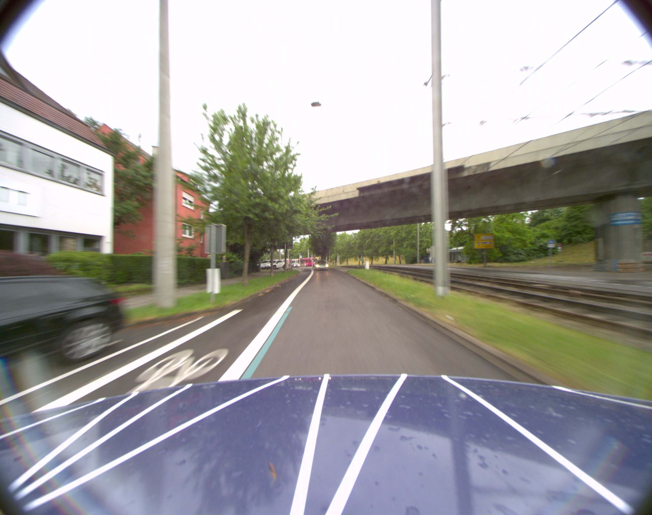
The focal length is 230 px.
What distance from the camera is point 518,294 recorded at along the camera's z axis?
33.0ft

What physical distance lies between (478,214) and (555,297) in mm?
19542

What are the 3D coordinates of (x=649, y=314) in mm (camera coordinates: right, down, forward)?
(8611, 1445, 6127)

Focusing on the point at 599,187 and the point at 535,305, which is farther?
the point at 599,187

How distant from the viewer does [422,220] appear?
28.5 meters

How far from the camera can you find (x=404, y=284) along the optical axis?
1187cm

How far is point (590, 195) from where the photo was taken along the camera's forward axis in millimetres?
18586

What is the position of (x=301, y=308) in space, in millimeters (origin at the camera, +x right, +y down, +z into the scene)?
(-884, 1657, 7803)

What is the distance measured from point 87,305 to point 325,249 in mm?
47629

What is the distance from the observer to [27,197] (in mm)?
10192

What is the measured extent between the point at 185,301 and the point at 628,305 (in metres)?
15.5

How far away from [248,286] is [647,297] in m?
17.6

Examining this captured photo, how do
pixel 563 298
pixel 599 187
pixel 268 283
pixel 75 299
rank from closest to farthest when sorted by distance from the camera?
1. pixel 75 299
2. pixel 563 298
3. pixel 268 283
4. pixel 599 187

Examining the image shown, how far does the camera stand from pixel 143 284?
13557 millimetres

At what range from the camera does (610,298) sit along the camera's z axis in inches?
323

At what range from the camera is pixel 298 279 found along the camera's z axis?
1912cm

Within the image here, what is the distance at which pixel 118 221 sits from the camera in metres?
16.1

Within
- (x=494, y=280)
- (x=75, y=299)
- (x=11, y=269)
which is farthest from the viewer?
(x=494, y=280)

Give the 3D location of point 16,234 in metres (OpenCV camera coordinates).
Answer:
(-13.57, -1.12, 10.01)

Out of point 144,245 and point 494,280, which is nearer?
point 494,280

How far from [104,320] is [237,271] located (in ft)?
55.9

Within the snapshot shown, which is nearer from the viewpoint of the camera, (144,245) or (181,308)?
(181,308)

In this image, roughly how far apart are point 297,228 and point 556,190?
72.7 feet
